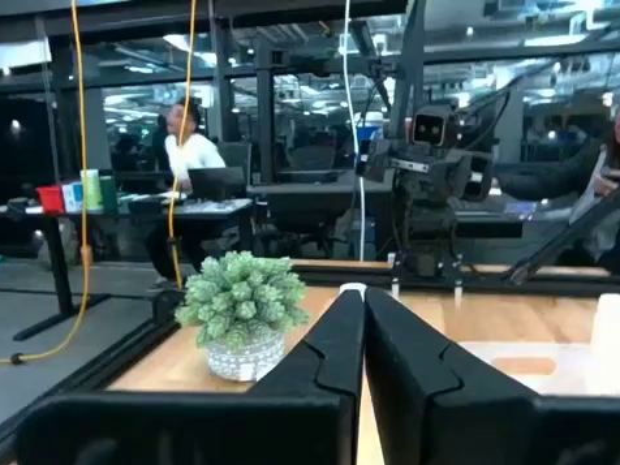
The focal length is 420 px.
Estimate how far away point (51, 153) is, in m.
4.267
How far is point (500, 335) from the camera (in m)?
0.596
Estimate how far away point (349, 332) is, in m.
0.080
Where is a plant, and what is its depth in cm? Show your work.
Pixel: (244, 297)
Endpoints: (176, 318), (299, 279)
Apparent span = √((299 − 176)² + (318 − 279)²) = 129 px
Actual span ≈ 14.9 cm
Distance from the camera = focal length × actual span ÷ apparent span = 420 × 14.9 ÷ 129 = 48.5 cm
